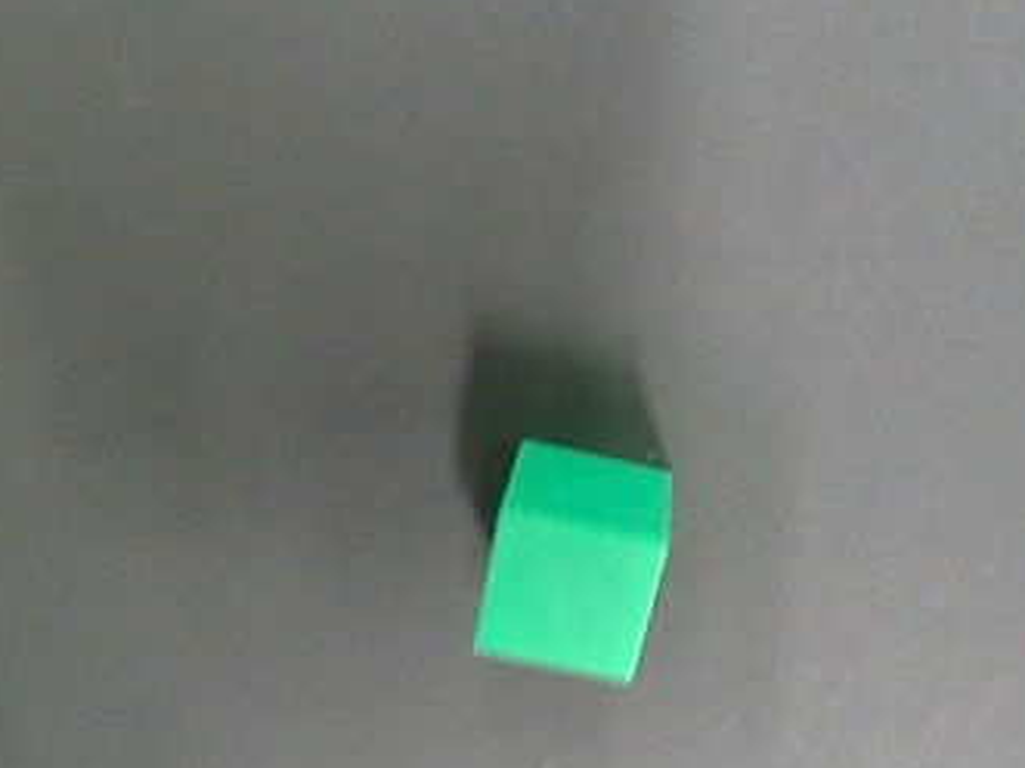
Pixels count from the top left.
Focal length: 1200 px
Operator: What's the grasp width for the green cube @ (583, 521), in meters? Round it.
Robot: 0.03 m.
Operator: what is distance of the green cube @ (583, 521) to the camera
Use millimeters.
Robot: 241 mm.
